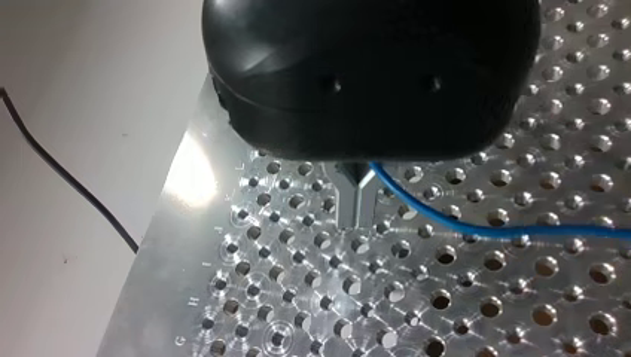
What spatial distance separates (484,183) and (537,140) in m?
0.03

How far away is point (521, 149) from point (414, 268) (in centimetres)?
7.6

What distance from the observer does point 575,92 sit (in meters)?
0.22

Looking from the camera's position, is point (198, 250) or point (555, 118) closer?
point (555, 118)

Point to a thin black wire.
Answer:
(69,182)

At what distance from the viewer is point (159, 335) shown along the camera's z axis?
0.23m

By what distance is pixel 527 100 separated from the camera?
0.23 meters

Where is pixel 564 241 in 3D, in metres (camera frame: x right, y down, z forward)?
(0.103, 0.022, 0.191)

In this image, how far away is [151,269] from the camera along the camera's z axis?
0.26 m

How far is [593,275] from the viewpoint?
0.18 m

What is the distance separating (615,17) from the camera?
0.23m

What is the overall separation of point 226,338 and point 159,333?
39 millimetres

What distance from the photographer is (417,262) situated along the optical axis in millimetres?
207

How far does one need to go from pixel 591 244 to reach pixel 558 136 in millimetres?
53

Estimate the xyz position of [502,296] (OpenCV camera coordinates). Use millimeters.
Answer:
(77, 45, 190)

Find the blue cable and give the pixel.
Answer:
(476, 228)

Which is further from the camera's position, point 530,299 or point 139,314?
point 139,314

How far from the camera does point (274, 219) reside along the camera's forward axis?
0.24 metres

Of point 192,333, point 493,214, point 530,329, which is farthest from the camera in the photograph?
point 192,333
